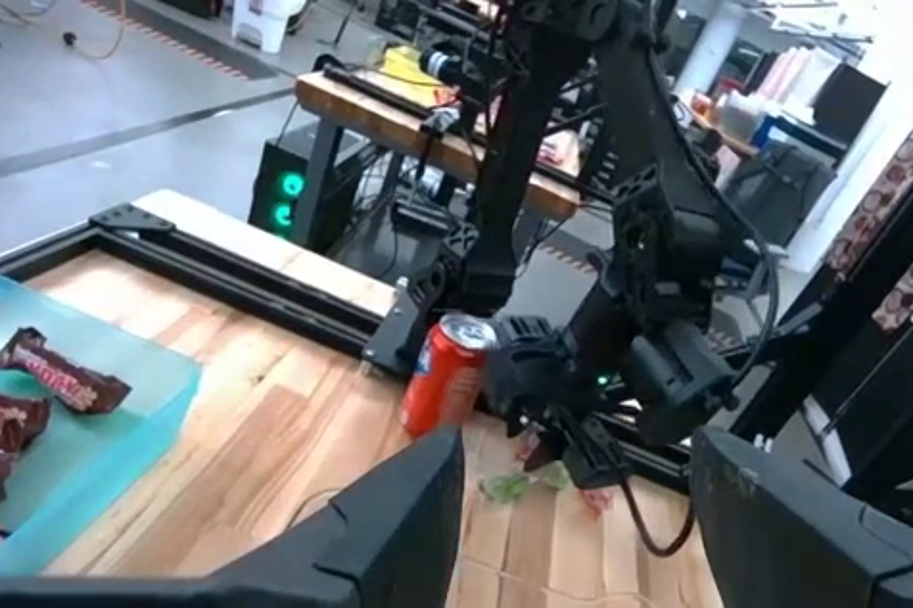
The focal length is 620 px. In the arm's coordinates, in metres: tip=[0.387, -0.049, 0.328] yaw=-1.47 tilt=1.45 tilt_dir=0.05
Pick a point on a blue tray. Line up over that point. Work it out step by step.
Blue tray: at (73, 495)
Where the gripper would land: below the picture
Gap right in the picture ≈ -0.190 m
Gap up in the picture ≈ 0.198 m
Picture right, in the arm's axes = (cos(yaw), sin(yaw)) = (cos(-1.47), sin(-1.47)) = (0.101, -0.995)
Picture up, in the arm's axes = (-sin(yaw), cos(yaw)) = (0.995, 0.101)
Move = gap right × picture right + gap up × picture up = -0.190 × (0.101, -0.995) + 0.198 × (0.995, 0.101) = (0.178, 0.209) m
Goal = tip + move = (0.387, -0.049) + (0.178, 0.209) = (0.565, 0.160) m
Length of the move = √(0.178² + 0.209²) = 0.275 m
Lined up to begin with (within 0.02 m)? 0.275 ≥ 0.02, so no
